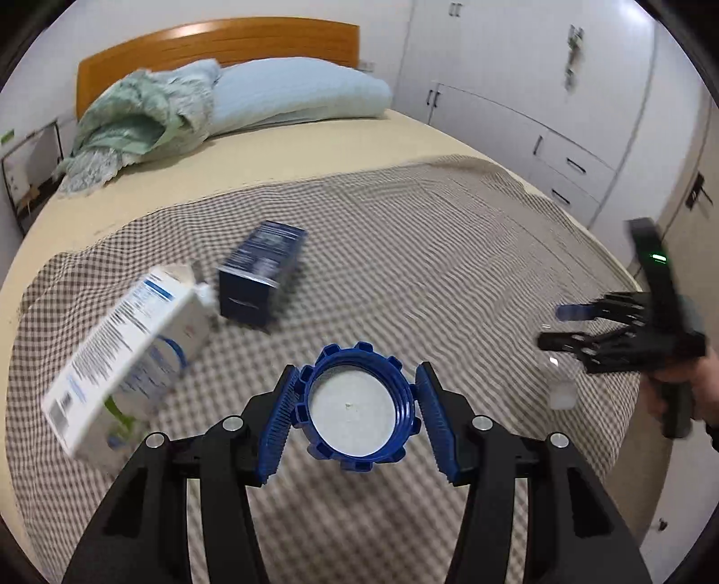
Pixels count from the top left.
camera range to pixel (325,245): 0.40 meters
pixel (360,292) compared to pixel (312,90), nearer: pixel (360,292)
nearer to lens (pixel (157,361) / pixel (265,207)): pixel (157,361)
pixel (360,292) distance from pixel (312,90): 0.95 meters
